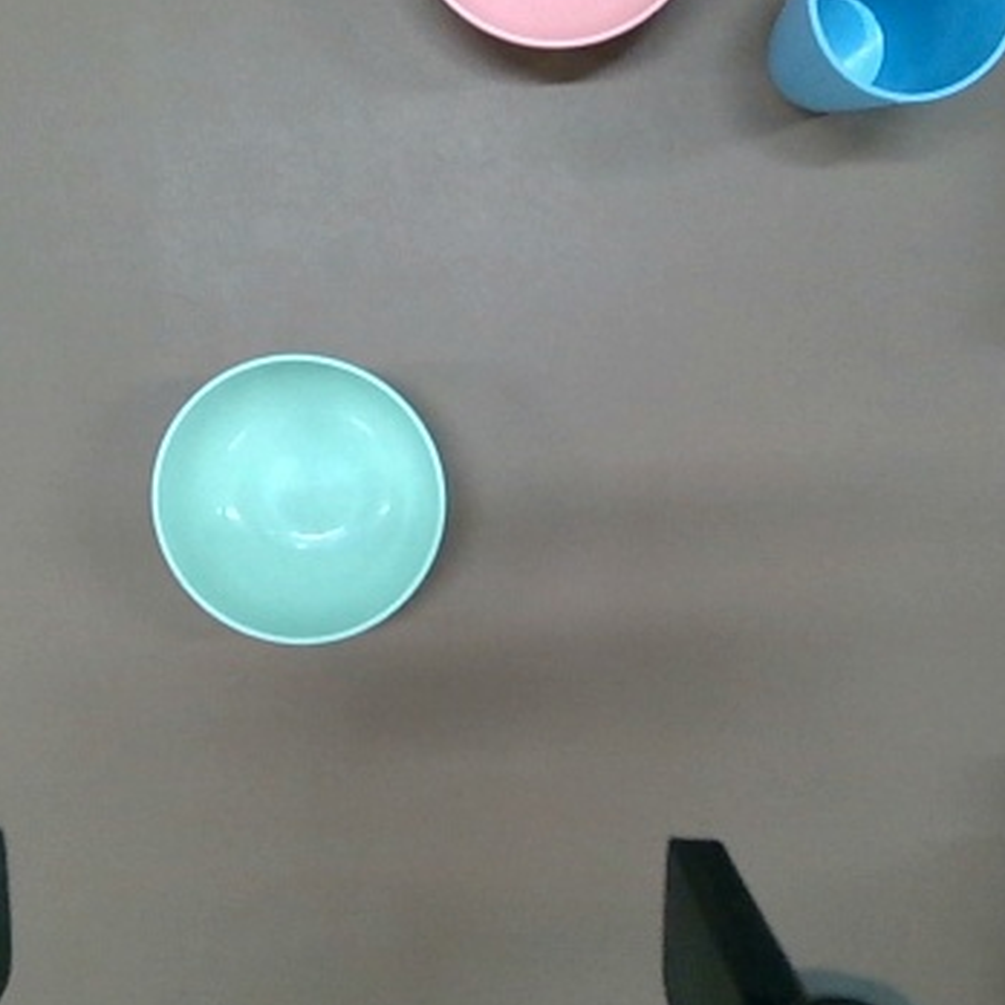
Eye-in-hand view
(1) Width of the pale green bowl at pixel (301, 480) please.
Solution: 13.5 cm
(2) From this vantage point, how far off is the pale green bowl at pixel (301, 480)?
Solution: 55.5 cm
